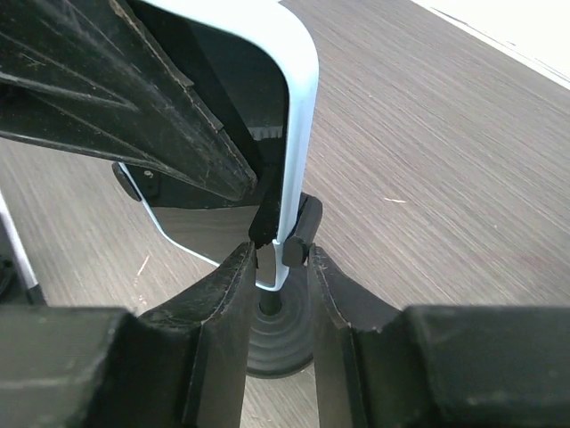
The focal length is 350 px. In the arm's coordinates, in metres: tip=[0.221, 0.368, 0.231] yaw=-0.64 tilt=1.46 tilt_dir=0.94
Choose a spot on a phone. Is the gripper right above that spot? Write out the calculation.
Phone: at (252, 64)
Spot straight below the gripper: (279, 255)
Gap right in the image ≈ 0.000 m
Gap up in the image ≈ -0.002 m
Image right, in the arm's axes = (cos(yaw), sin(yaw)) = (cos(-0.64), sin(-0.64)) = (0.802, -0.597)
Image up, in the arm's axes = (-sin(yaw), cos(yaw)) = (0.597, 0.802)
Move = gap right × image right + gap up × image up = 0.000 × (0.802, -0.597) + (-0.002) × (0.597, 0.802) = (-0.001, -0.002) m
New position = tip + move = (0.221, 0.368) + (-0.001, -0.002) = (0.220, 0.366) m
Distance to move = √((-0.001)² + (-0.002)²) = 0.002 m
Lined up (within 0.02 m)? 0.002 < 0.02, so yes
